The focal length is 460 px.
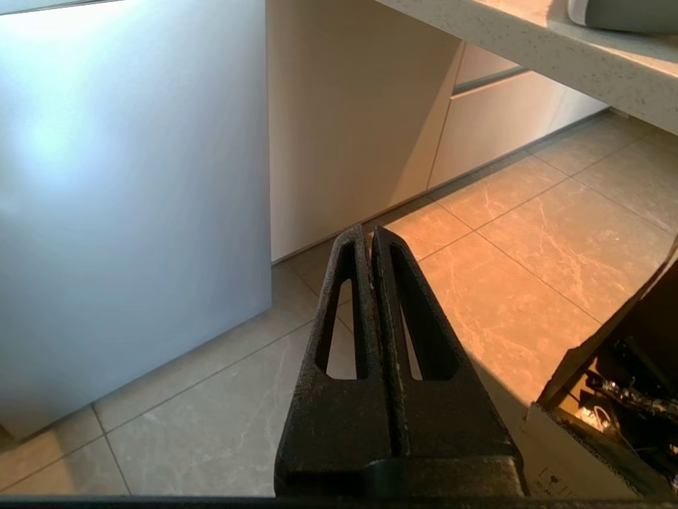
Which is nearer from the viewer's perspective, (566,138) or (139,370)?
(139,370)

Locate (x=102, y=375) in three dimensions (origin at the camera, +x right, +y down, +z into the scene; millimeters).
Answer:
(-495, 253, 936)

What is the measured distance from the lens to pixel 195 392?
103.1cm

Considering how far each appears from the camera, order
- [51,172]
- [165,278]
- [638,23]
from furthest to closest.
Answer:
1. [165,278]
2. [51,172]
3. [638,23]

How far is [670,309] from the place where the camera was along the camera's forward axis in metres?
1.063

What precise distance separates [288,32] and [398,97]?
0.382 m

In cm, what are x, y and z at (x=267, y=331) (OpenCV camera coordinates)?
(-18.4, 19.6, 115.4)

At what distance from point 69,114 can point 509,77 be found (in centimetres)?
122.4

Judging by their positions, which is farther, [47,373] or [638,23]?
[47,373]

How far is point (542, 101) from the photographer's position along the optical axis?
5.264ft

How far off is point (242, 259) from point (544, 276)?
903mm

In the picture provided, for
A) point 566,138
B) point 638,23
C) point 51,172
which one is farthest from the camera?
point 566,138

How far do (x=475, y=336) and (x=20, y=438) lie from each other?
3.473 feet

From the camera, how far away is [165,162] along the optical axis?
73.5 centimetres

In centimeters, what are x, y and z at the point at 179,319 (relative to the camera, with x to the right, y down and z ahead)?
(-34.7, 13.9, 97.6)

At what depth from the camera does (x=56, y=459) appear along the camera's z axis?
2.990 ft

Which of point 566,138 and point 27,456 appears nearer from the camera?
point 27,456

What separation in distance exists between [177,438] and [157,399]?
0.356 feet

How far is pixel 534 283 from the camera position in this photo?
1.341 metres

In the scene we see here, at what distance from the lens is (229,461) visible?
931mm

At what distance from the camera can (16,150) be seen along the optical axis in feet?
1.920

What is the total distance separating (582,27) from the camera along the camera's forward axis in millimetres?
430

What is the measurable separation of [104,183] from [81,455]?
59.8 centimetres
